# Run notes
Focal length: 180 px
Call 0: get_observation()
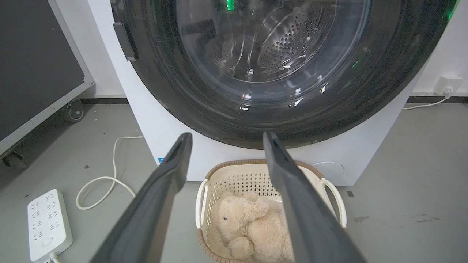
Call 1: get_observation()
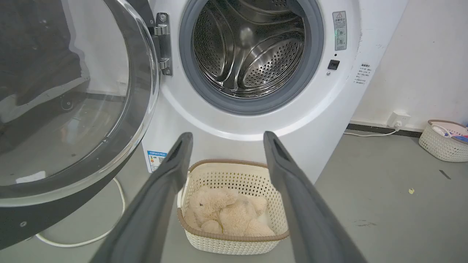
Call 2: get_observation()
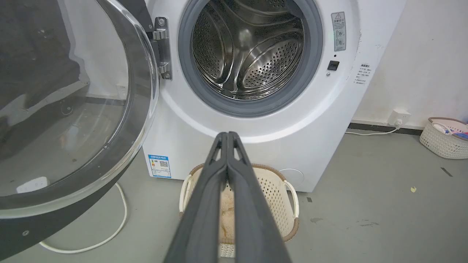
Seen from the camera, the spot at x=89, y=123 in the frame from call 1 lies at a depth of 31 centimetres.
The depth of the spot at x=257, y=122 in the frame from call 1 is 52 centimetres.
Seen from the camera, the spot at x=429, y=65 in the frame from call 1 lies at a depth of 87 centimetres.
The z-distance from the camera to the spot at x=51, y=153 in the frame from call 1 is 26 centimetres.
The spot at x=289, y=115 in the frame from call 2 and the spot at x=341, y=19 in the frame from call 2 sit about 24 centimetres from each other.
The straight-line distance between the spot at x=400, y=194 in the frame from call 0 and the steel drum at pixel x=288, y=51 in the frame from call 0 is 59 centimetres.
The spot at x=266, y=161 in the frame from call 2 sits 57 centimetres from the camera.
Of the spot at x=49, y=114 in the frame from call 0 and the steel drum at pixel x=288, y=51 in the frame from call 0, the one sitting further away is the spot at x=49, y=114 in the frame from call 0.
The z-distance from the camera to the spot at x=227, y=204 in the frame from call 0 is 42 centimetres.
